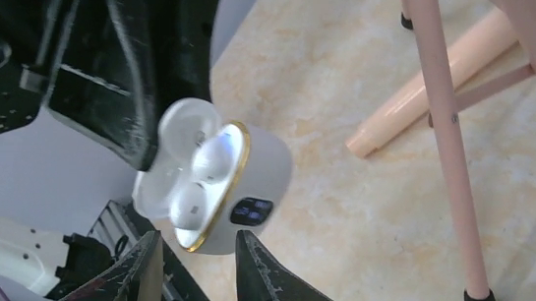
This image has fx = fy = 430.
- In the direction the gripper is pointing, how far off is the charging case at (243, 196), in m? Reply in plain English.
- Counting only the direction the gripper points, the charging case at (243, 196) is ahead of the jaw tips by 0.011 meters.
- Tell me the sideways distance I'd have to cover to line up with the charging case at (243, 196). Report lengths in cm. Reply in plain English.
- The lateral move that lines the hand up with the charging case at (243, 196) is 1.5 centimeters to the right.
